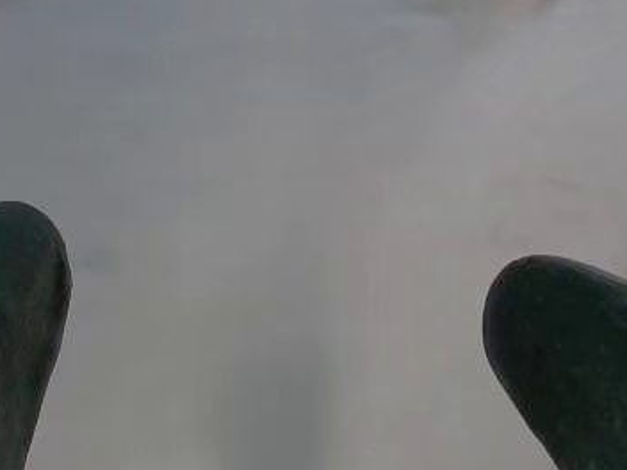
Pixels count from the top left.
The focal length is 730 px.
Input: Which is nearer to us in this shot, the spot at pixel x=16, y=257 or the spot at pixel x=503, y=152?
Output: spot at pixel x=16, y=257
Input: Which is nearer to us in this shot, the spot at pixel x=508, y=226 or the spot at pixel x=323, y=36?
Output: spot at pixel x=323, y=36
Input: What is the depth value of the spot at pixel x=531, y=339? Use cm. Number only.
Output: 10
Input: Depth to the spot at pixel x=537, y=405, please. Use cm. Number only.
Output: 10
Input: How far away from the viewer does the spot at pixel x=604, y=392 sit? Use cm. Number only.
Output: 8
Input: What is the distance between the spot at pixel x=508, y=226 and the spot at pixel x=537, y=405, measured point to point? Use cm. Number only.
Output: 49
